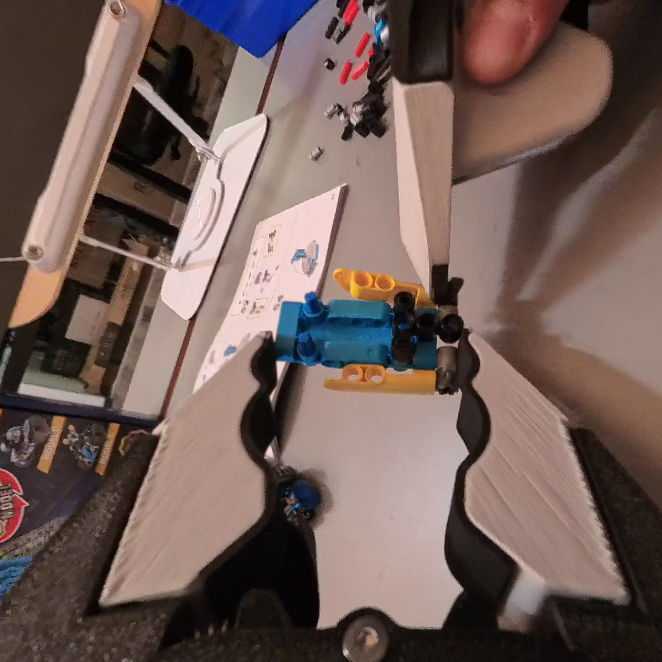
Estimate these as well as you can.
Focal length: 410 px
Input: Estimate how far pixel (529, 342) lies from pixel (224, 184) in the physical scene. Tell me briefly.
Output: The distance separating pixel (224, 184) and pixel (529, 342) is roughly 16.6 inches.
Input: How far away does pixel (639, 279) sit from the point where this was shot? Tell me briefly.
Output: The depth of pixel (639, 279) is 4.8 inches.
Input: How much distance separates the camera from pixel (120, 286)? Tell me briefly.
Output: Measured from the camera, pixel (120, 286) is 151.1 inches away.
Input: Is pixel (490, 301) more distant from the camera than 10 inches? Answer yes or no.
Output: No
